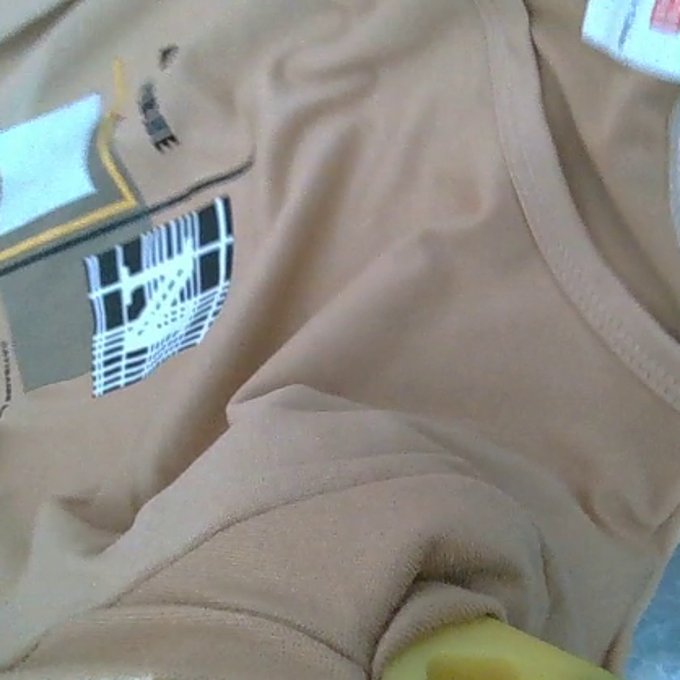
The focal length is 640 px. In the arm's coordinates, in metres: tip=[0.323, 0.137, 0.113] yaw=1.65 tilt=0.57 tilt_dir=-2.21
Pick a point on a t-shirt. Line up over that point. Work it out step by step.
T-shirt: pixel (305, 334)
Where the gripper would land: (500, 507)
Gap right in the image ≈ -0.062 m
Gap up in the image ≈ 0.040 m
Image right, in the arm's axes = (cos(yaw), sin(yaw)) = (cos(1.65), sin(1.65)) = (-0.079, 0.997)
Image up, in the arm's axes = (-sin(yaw), cos(yaw)) = (-0.997, -0.079)
Move = gap right · image right + gap up · image up = -0.062 · (-0.079, 0.997) + 0.040 · (-0.997, -0.079) = (-0.035, -0.065) m
New position = tip + move = (0.323, 0.137) + (-0.035, -0.065) = (0.288, 0.072) m
Distance to move = √((-0.035)² + (-0.065)²) = 0.074 m
Lined up before the move (within 0.02 m)? 0.074 ≥ 0.02, so no
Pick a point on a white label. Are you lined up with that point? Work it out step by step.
White label: pixel (656, 33)
Where the gripper would land: (500, 507)
Gap right in the image ≈ 0.030 m
Gap up in the image ≈ 0.109 m
Image right, in the arm's axes = (cos(yaw), sin(yaw)) = (cos(1.65), sin(1.65)) = (-0.079, 0.997)
Image up, in the arm's axes = (-sin(yaw), cos(yaw)) = (-0.997, -0.079)
Move = gap right · image right + gap up · image up = 0.030 · (-0.079, 0.997) + 0.109 · (-0.997, -0.079) = (-0.111, 0.021) m
New position = tip + move = (0.323, 0.137) + (-0.111, 0.021) = (0.212, 0.158) m
Distance to move = √((-0.111)² + 0.021²) = 0.113 m
Lined up (within 0.02 m)? 0.113 ≥ 0.02, so no
